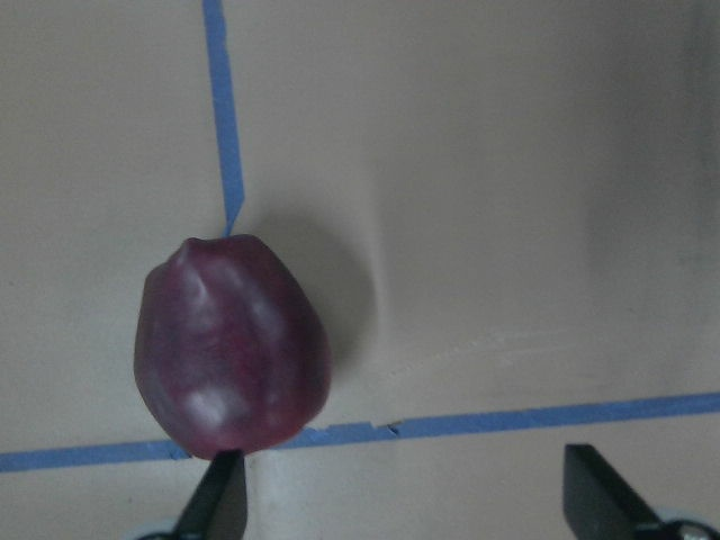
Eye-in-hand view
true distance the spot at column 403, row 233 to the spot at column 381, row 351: 58 millimeters
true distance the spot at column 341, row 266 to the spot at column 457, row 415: 91 millimeters
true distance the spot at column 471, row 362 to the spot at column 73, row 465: 205 millimeters
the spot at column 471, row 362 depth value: 250 millimeters
